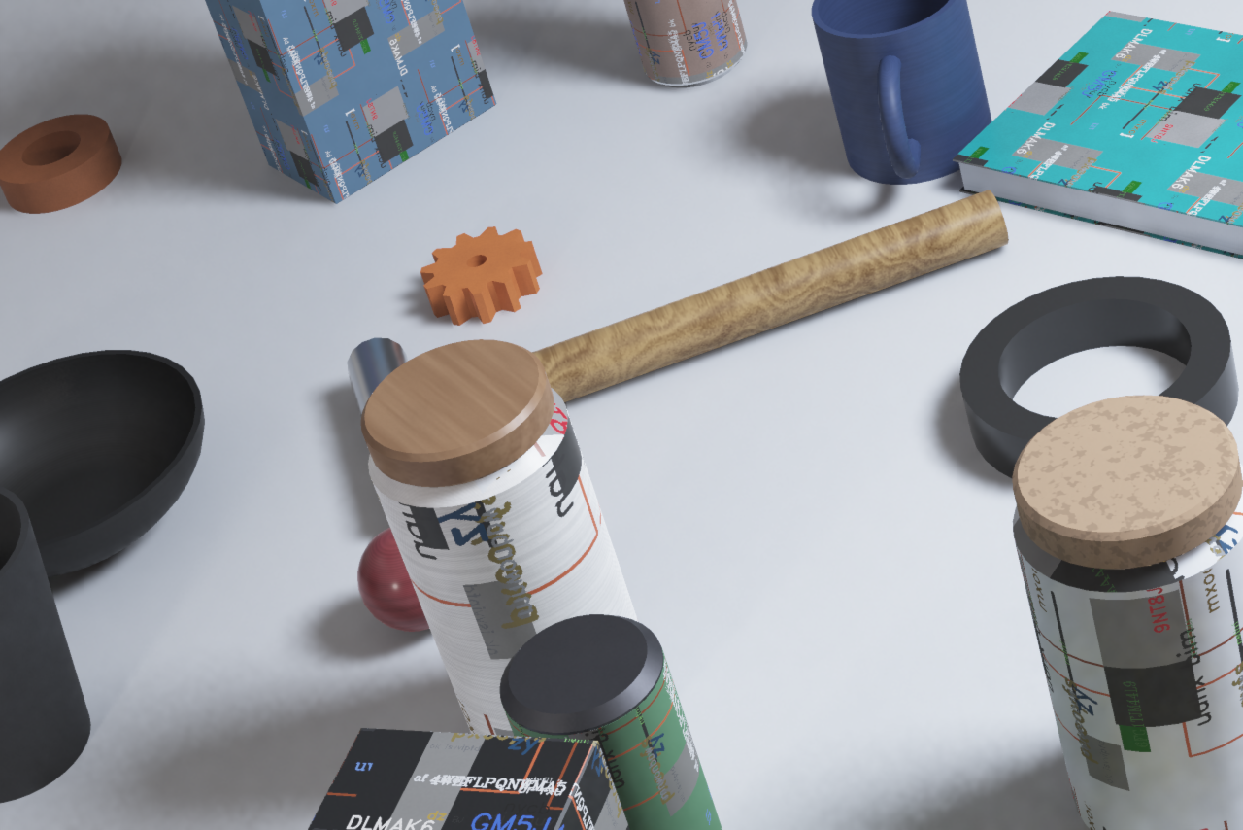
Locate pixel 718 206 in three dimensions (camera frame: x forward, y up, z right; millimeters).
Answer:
(1351, 96, 45)

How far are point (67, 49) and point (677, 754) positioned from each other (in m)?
0.86

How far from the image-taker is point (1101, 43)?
1344mm

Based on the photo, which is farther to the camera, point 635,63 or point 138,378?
point 635,63

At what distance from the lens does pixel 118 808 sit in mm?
1124

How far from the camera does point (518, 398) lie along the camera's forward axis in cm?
100.1

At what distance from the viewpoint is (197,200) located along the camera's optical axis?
147.7cm

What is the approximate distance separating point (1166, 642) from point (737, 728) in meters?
0.22

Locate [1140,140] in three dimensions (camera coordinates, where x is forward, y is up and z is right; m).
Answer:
(1.273, 0.119, 0.226)

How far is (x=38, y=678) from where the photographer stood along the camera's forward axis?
1.12 metres

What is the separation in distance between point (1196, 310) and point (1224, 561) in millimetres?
283

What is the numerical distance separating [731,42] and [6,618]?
511 millimetres

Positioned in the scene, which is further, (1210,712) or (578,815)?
(1210,712)

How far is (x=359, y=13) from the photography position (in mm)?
1407

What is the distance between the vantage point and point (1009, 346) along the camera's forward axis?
1.17 meters

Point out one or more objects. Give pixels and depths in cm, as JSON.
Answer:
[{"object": "mug", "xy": [902, 85], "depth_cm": 129.3}]

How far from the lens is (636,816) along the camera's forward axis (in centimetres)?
91.9

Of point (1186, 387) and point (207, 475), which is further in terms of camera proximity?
point (207, 475)
